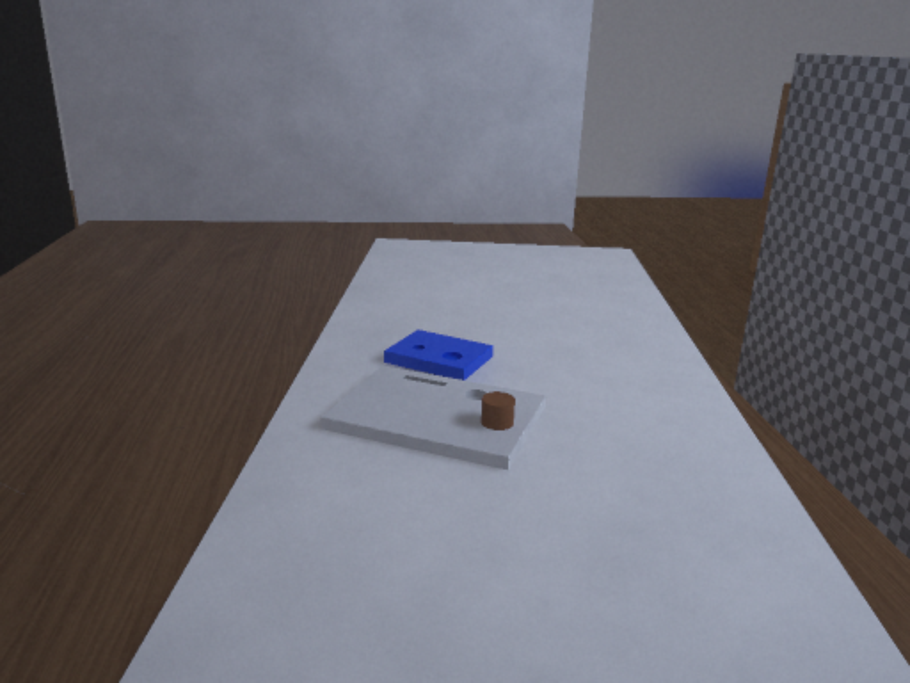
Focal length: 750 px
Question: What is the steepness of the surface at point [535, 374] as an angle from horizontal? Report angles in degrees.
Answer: around 0 deg

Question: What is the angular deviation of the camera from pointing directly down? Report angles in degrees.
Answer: around 68 deg

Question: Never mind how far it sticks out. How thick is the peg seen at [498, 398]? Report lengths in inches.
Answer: around 0.8 in

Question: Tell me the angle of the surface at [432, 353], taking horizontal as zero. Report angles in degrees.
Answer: around 2 deg

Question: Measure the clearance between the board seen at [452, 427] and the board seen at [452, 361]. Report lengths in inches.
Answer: around 0.6 in

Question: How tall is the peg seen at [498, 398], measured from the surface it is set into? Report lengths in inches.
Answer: around 0.6 in

